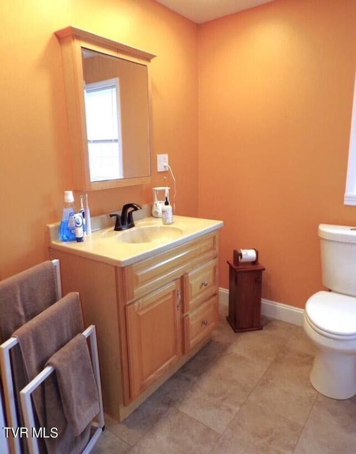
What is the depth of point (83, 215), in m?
1.75
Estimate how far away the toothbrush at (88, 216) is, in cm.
176.7
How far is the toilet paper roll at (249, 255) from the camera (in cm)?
231.4
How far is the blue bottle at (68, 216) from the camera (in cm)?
165.2
